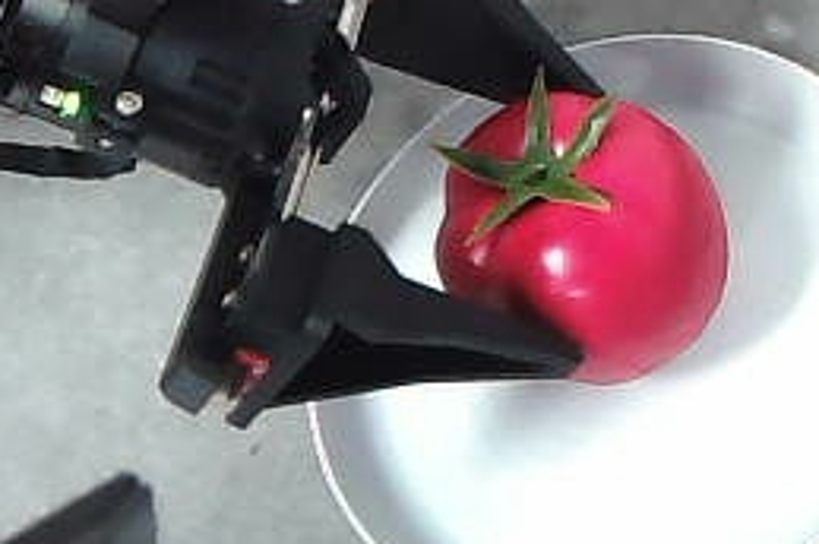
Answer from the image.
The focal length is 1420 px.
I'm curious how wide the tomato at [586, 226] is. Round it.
~8 centimeters

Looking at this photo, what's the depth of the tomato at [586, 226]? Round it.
~36 centimeters

